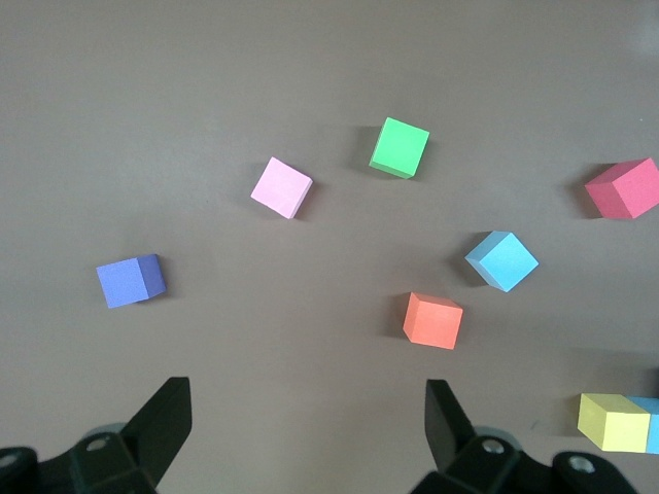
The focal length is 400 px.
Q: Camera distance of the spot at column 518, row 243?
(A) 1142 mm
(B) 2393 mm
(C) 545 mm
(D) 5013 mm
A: (C) 545 mm
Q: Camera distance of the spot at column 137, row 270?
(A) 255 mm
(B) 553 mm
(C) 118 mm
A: (B) 553 mm
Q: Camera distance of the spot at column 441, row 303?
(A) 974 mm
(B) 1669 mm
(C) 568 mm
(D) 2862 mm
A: (C) 568 mm
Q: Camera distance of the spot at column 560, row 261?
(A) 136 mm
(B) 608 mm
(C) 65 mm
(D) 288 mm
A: (B) 608 mm
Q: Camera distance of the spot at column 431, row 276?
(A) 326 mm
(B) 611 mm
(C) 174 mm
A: (B) 611 mm
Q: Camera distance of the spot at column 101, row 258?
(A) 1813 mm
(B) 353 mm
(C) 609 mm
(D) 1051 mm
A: (C) 609 mm
